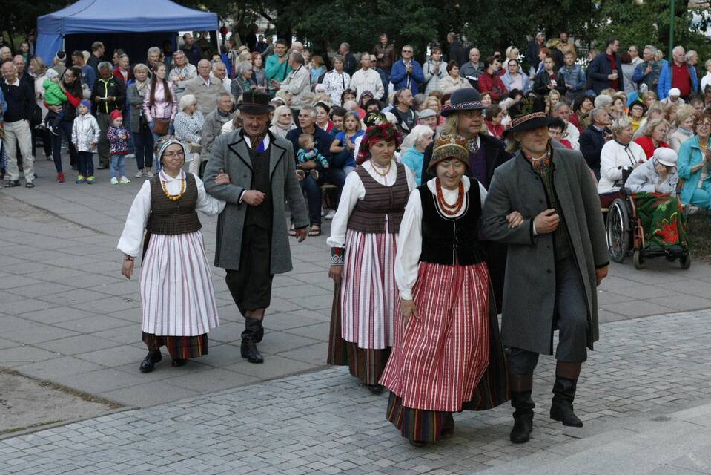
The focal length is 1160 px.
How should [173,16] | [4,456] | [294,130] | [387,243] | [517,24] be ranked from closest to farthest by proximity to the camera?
[4,456] < [387,243] < [294,130] < [173,16] < [517,24]

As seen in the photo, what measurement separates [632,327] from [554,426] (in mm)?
2903

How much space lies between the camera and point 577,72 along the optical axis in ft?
66.5

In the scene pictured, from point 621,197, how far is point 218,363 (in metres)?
5.61

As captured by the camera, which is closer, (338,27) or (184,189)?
(184,189)

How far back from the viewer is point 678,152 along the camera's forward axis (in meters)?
13.3

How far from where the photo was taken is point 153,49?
62.9 ft

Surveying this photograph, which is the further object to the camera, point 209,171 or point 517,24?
point 517,24

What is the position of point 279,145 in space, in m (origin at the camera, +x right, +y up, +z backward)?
(-0.55, 0.66, -8.39)

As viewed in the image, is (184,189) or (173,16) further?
(173,16)

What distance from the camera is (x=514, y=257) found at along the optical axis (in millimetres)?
6489

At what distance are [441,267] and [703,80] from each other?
14820 millimetres

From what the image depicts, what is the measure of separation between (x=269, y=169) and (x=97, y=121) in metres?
10.6

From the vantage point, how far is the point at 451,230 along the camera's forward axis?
6.48 meters

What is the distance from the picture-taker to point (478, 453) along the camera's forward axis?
6.31 meters

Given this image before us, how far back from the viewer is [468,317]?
638 cm

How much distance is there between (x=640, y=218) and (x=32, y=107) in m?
9.09

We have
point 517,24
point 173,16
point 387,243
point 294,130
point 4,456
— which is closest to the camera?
point 4,456

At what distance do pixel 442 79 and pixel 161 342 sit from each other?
12.4 metres

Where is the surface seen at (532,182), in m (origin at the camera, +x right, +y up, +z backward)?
(0.98, 0.31, -6.44)

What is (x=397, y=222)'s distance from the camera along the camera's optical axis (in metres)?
7.49

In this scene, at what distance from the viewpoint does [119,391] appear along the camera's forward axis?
7568 mm

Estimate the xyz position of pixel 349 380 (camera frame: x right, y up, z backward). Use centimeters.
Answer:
(-4, -96, -782)
